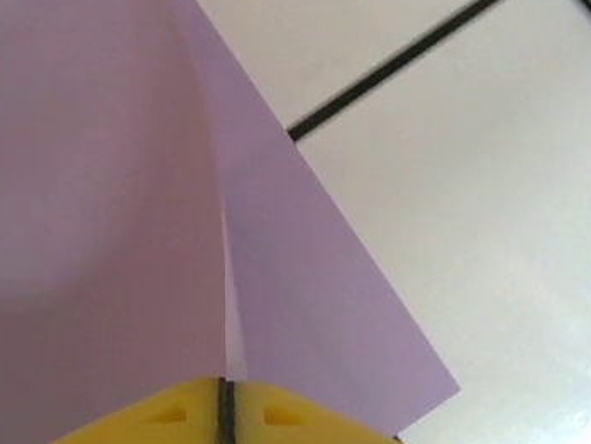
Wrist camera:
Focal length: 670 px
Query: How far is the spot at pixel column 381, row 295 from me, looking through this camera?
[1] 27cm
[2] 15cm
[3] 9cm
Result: 2
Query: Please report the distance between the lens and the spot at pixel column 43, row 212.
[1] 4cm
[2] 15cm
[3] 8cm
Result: 2
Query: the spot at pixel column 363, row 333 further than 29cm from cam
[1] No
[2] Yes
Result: 1
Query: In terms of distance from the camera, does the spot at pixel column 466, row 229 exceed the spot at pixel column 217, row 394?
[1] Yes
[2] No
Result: 1
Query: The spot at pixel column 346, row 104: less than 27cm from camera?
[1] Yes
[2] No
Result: 1
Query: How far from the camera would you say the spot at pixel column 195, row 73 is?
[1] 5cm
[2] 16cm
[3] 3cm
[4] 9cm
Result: 2
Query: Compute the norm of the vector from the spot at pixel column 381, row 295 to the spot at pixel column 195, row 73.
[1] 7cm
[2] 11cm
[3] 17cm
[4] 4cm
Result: 1
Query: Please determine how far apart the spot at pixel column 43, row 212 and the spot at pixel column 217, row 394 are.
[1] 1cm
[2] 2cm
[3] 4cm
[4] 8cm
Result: 4
